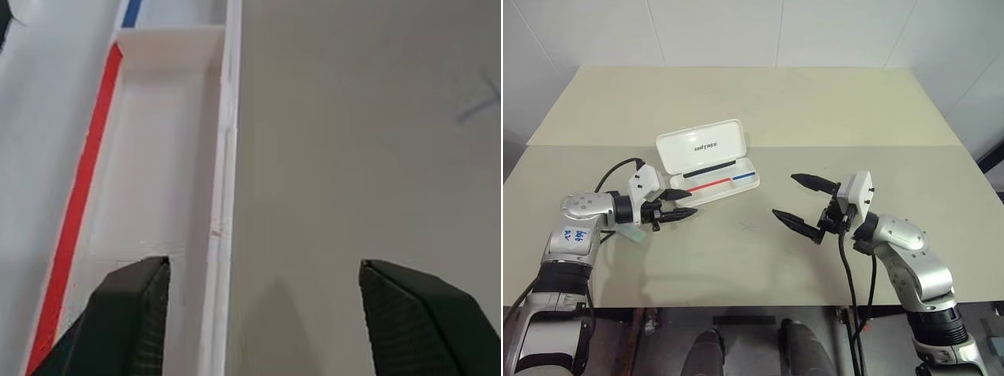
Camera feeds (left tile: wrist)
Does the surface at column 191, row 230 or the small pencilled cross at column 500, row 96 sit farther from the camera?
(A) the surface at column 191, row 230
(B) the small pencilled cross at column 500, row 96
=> B
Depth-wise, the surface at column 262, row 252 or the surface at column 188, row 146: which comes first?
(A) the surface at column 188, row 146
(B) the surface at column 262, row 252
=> B
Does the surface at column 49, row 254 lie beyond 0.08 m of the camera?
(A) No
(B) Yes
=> B
